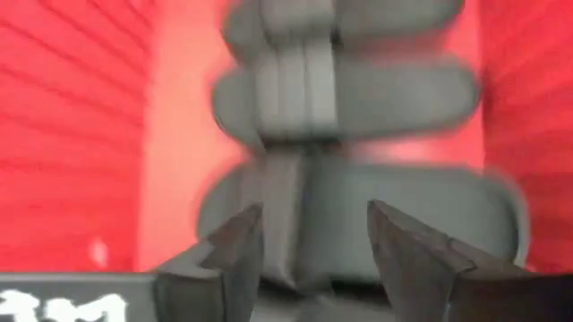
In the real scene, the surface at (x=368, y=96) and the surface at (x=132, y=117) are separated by 0.26 meters, point to point.
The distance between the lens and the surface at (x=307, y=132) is 0.28 meters.
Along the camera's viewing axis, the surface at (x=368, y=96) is 0.30 meters out.
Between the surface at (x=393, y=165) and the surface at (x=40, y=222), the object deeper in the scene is the surface at (x=393, y=165).
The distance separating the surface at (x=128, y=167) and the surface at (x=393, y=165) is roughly 0.29 meters.
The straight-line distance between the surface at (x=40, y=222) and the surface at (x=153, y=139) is 0.15 meters.
